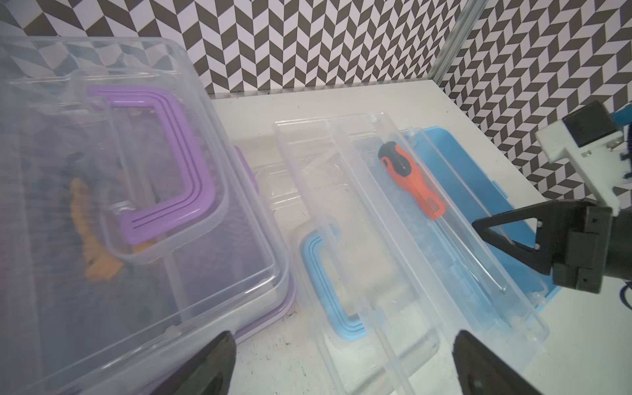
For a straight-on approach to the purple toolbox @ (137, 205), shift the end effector 11.3 cm left and 2.8 cm up.
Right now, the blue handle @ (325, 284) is 16.1 cm from the gripper tips.
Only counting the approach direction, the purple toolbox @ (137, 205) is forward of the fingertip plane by 5.4 cm.
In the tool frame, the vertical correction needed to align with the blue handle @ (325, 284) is 10.2 cm down.
